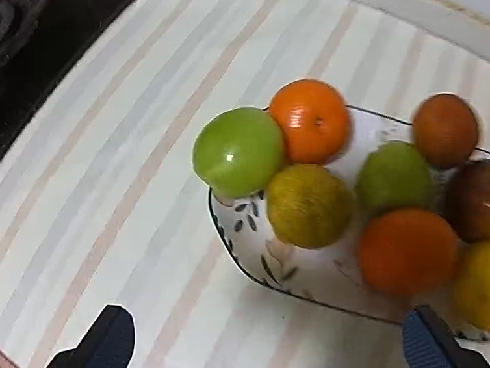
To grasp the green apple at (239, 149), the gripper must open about 59 mm.
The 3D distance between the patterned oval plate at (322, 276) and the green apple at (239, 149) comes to 105 mm.
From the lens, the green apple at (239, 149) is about 242 mm away.
